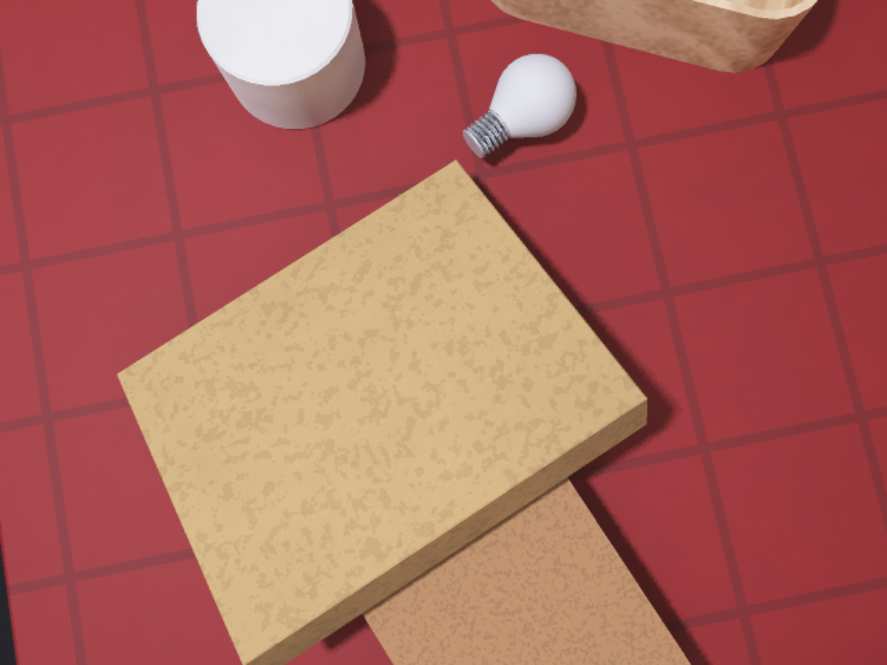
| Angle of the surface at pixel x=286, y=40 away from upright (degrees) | 90° |
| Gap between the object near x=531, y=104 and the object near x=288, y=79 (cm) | 4.3 centimetres |
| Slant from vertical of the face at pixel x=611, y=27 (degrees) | 0° |
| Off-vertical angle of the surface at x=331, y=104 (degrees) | 0° |
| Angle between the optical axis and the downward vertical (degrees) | 7° |
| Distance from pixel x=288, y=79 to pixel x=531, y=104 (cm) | 7.9 centimetres |
